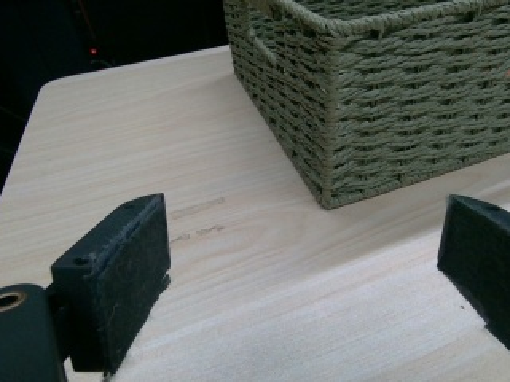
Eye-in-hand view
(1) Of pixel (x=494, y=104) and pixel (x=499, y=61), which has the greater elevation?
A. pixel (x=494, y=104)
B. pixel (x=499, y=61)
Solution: B
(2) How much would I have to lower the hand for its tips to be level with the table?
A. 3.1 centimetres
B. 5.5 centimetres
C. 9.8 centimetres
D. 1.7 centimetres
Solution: C
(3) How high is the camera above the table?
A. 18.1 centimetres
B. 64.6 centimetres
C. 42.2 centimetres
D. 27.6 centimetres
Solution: A
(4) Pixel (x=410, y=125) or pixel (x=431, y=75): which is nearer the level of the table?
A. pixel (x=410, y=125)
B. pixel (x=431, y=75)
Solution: A
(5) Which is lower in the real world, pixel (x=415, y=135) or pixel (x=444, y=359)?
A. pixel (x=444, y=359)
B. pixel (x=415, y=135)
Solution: A
